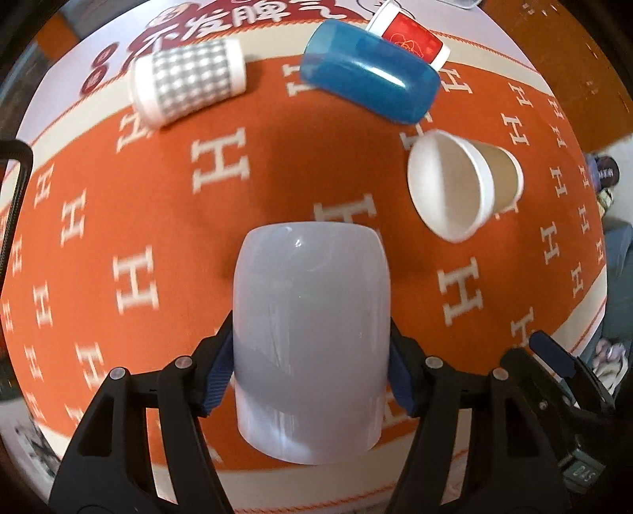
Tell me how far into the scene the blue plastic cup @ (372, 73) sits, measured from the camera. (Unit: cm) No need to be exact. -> 14 centimetres
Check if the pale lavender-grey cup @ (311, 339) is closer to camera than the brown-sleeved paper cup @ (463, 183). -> Yes
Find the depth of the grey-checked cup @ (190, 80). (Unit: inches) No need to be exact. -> 5 inches
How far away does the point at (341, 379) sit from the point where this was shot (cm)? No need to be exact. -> 8 centimetres
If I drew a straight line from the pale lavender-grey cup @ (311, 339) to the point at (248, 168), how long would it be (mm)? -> 143 millimetres
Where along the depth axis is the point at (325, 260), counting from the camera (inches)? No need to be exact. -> 3 inches
